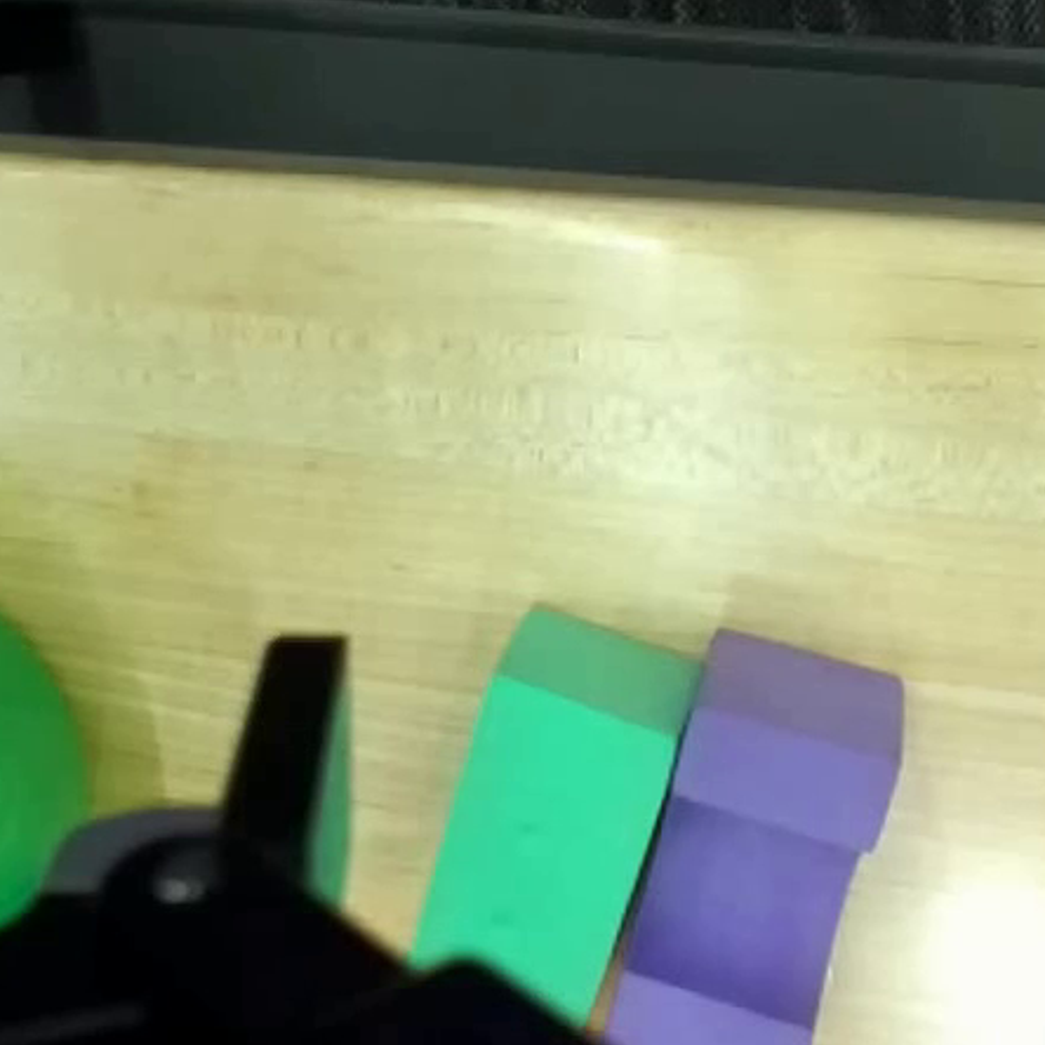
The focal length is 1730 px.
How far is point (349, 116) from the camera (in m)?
1.325
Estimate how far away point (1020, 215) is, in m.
0.310
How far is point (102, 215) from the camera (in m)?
0.347
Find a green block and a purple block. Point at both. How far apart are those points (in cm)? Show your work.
Green block: at (568, 768), depth ≈ 30.9 cm
Purple block: at (799, 721), depth ≈ 30.7 cm
Offset across the image ≈ 4.2 cm
Depth offset = 30.9 − 30.7 = 0.2 cm
Straight-line distance = √(offset across the image² + depth offset²) = √(4.2² + 0.2²) = 4.2 cm
